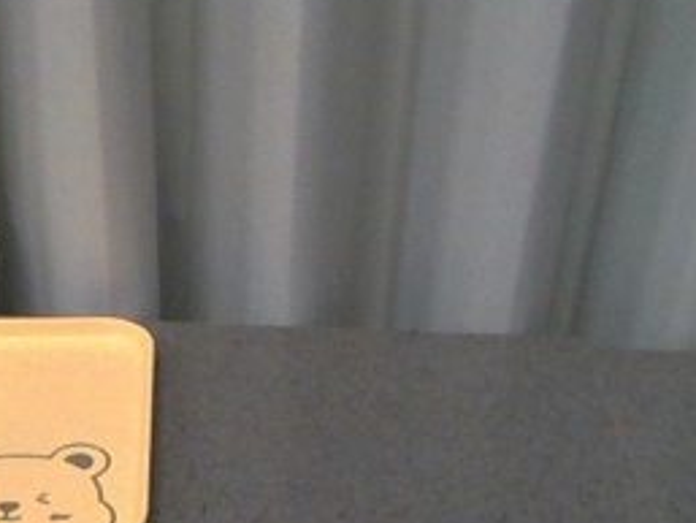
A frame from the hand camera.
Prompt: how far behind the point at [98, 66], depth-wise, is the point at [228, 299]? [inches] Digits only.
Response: 4.0

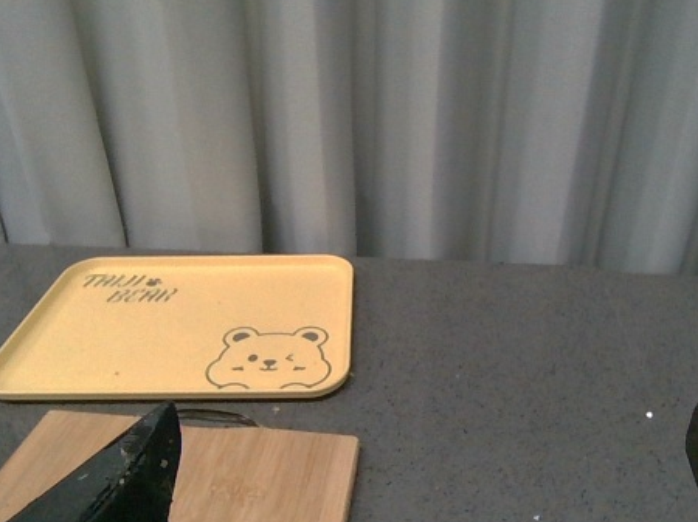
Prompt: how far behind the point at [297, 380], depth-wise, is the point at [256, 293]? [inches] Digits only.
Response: 5.1

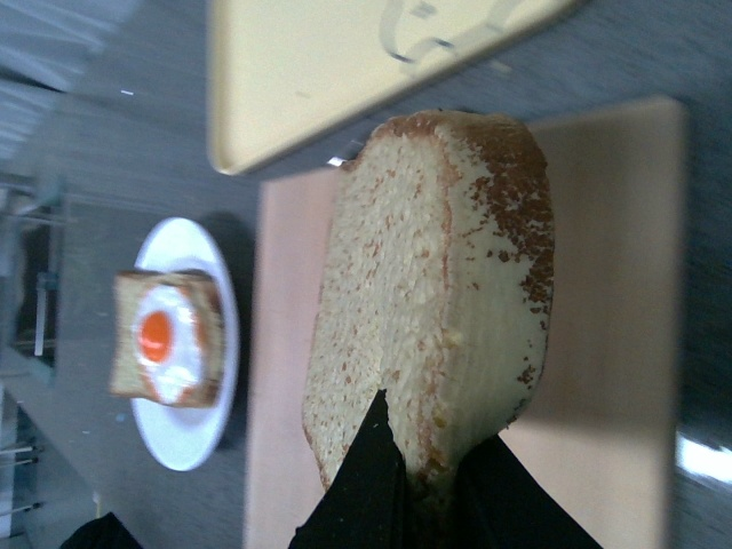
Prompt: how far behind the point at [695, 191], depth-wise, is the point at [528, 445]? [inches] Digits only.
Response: 1.0

